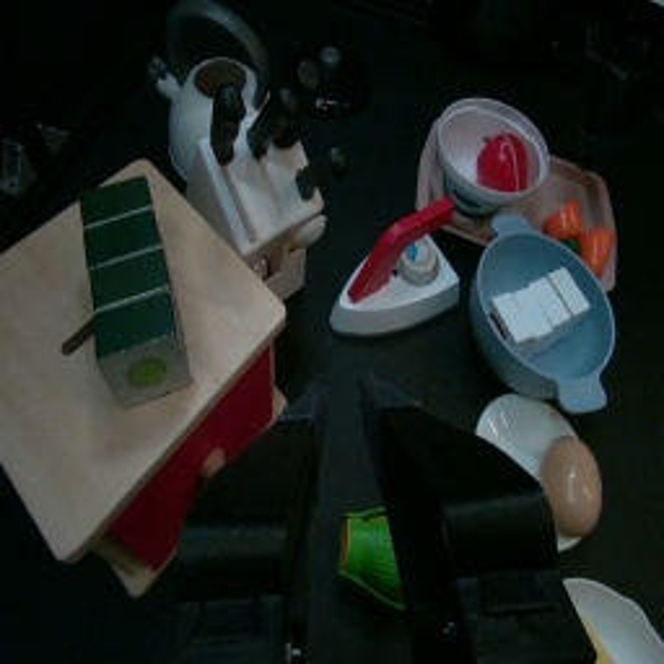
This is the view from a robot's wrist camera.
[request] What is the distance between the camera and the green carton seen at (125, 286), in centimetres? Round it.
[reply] 20 cm
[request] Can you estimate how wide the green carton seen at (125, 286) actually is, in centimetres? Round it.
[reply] 4 cm
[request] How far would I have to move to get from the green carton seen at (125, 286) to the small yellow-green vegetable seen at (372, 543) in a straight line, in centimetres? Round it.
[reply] 19 cm
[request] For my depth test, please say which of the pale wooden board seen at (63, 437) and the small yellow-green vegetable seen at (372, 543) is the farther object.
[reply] the small yellow-green vegetable
